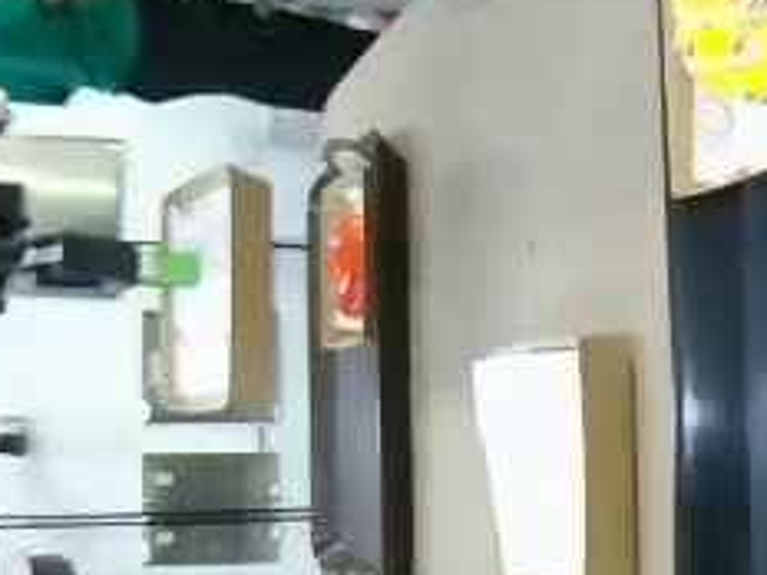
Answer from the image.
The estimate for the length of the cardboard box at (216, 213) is 14.8 cm.
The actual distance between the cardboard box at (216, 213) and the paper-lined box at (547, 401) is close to 24.5 cm.
